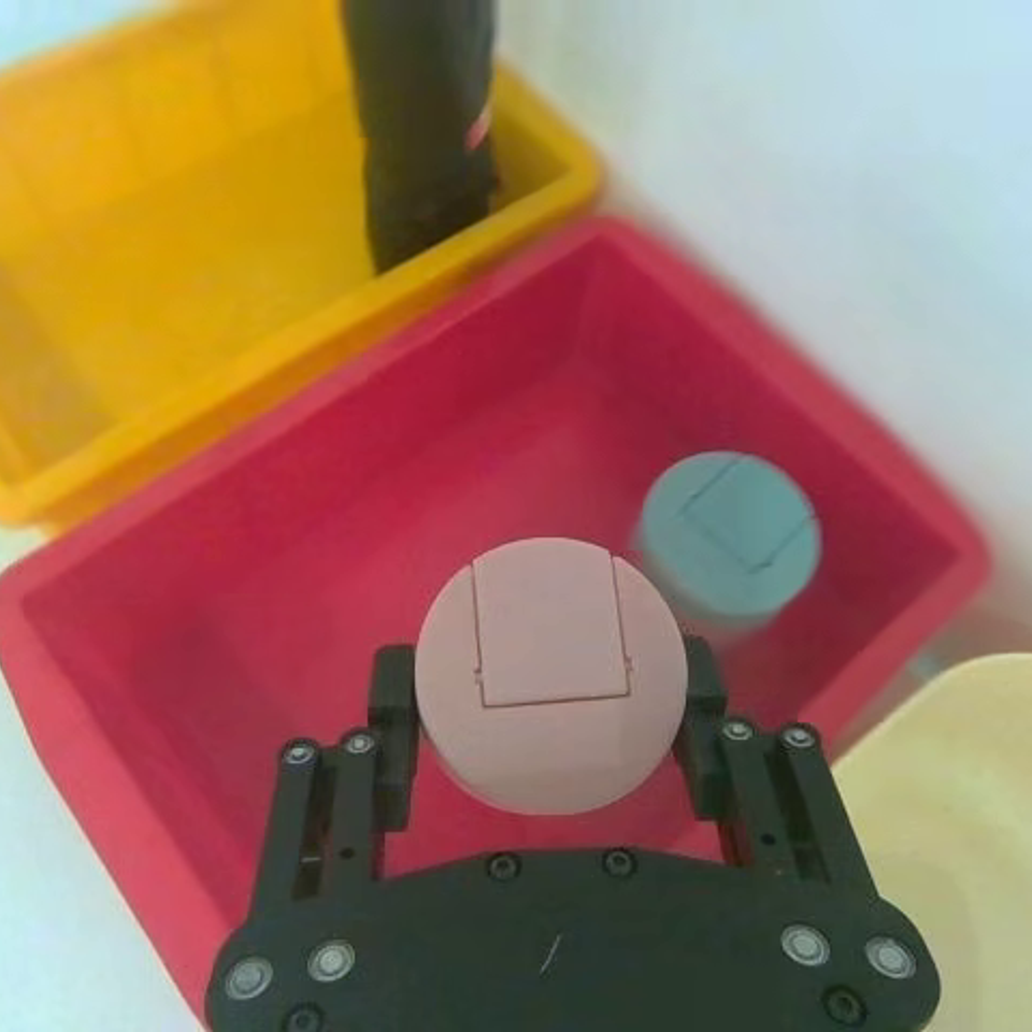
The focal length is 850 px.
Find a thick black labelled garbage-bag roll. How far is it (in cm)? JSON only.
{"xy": [422, 52], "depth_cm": 24.0}
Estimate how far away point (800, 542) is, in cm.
23.1
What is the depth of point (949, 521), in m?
0.255
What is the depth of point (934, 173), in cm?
21.7
